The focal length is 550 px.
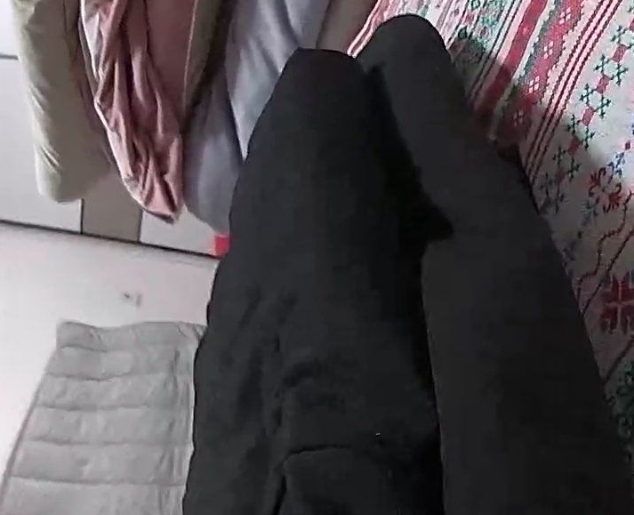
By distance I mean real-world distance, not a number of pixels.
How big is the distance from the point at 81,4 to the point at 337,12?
298 mm

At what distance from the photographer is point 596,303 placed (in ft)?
0.400

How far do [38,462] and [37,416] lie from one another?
0.161 m

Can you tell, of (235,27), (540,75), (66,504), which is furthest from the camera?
(66,504)

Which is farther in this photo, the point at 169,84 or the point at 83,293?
the point at 83,293

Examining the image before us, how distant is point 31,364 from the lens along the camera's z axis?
5.472 ft

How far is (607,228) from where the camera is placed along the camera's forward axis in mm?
123

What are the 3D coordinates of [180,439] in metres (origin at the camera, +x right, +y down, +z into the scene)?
(-0.393, 0.475, 1.417)

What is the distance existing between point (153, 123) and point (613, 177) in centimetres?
58.1

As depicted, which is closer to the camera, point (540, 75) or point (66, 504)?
point (540, 75)

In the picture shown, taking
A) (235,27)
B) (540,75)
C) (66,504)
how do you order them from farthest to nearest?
(66,504) > (235,27) > (540,75)

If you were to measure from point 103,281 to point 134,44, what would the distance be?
163.9 centimetres

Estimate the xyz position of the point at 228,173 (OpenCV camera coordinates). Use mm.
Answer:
(-107, -100, 647)

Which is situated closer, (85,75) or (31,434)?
(85,75)

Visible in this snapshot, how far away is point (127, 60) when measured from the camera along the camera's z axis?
0.584 m

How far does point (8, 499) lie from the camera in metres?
1.236

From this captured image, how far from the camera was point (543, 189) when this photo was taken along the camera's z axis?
0.512 ft

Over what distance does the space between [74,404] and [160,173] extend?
44.13 inches

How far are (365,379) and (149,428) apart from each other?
1497 millimetres

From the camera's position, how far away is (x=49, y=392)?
1.535m

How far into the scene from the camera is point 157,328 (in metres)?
1.721

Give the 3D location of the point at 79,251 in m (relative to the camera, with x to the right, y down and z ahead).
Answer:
(-0.993, -0.056, 2.129)

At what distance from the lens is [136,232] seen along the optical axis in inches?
86.98
